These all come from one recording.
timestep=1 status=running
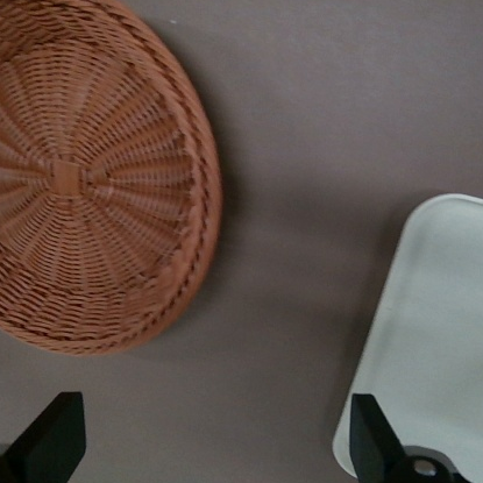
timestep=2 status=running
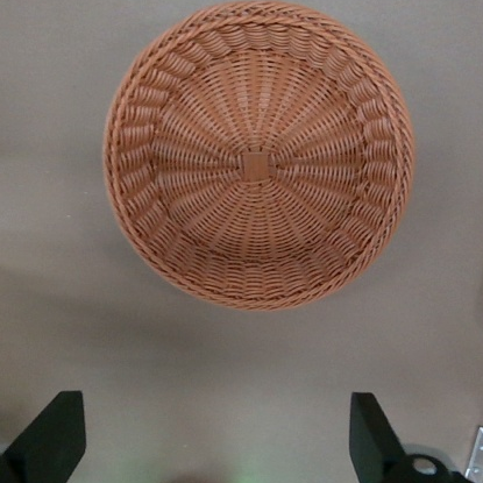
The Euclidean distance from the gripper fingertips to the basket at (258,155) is 33.5 cm.
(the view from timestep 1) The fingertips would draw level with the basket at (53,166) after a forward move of 24.6 cm.
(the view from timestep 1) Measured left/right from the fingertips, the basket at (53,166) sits 16.1 cm left.
